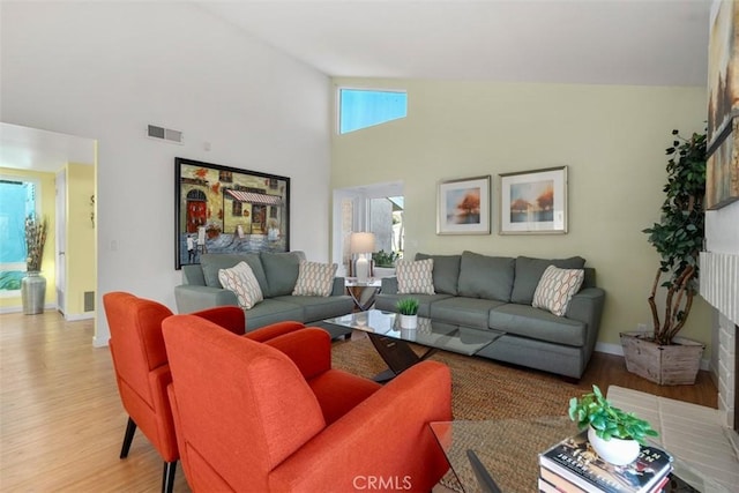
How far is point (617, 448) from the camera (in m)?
0.838
